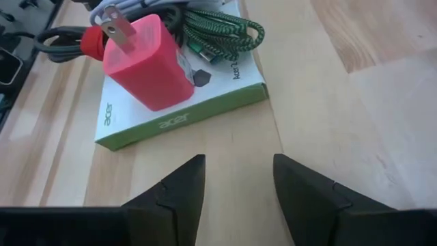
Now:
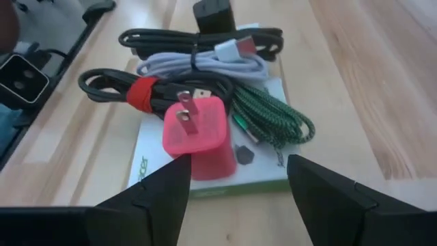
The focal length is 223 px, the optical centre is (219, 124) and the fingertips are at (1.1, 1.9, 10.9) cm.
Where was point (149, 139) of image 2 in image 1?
[113, 87]
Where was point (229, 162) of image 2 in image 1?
[179, 78]
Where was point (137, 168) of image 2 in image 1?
[103, 113]
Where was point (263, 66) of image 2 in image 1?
out of view
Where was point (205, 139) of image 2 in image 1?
[142, 52]
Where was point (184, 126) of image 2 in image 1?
[120, 46]
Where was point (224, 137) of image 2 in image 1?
[161, 44]
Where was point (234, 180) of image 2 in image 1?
[192, 102]
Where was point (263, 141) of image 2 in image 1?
[217, 57]
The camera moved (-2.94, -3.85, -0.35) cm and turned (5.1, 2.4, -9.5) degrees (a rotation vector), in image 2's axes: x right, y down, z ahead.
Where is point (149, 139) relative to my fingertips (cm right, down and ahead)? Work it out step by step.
Same point in image 1: (113, 87)
Lens distortion: small
Corrected for the turn = (113, 87) rotated by (-5.1, -2.4, 9.5) degrees = (109, 89)
Disparity in y = 89 - 139 = -50 px
Pixels from centre = 89 - 124 = -35 px
Depth = (focal length × move down - pixels from centre × move ahead) / disparity = (223 × (-3.85) - (-35) × (-0.35)) / (-50) = (-858.55 - 12.25) / (-50) = -870.8 / (-50) = 17.4 cm
Right of the camera = (x - centre x) × depth / focal length = (149 - 219) × 17.4 / 223 = -5.5 cm
Down from the camera = (y - centre y) × depth / focal length = (139 - 124) × 17.4 / 223 = 1.2 cm
From the fingertips = (right, down, depth) - fingertips = (-5.5, 1.2, 17.4) - (1.1, 1.9, 10.9) = (-6.6, -0.7, 6.5) cm
Would closing now pinch that exact spot? no
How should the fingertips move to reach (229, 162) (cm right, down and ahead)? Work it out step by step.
Same point in image 1: (179, 78)
Lens distortion: small
Corrected for the turn = (179, 78) rotated by (-5.1, -2.4, 9.5) degrees = (176, 91)
Disparity in y = 91 - 162 = -71 px
Pixels from centre = 91 - 124 = -33 px
Depth = (focal length × move down - pixels from centre × move ahead) / disparity = (223 × (-3.85) - (-33) × (-0.35)) / (-71) = (-858.55 - 11.55) / (-71) = -870.1 / (-71) = 12.3 cm
Right of the camera = (x - centre x) × depth / focal length = (229 - 219) × 12.3 / 223 = 0.6 cm
Down from the camera = (y - centre y) × depth / focal length = (162 - 124) × 12.3 / 223 = 2.1 cm
From the fingertips = (right, down, depth) - fingertips = (0.6, 2.1, 12.3) - (1.1, 1.9, 10.9) = (-0.5, 0.2, 1.4) cm
Would closing now pinch that exact spot? maybe
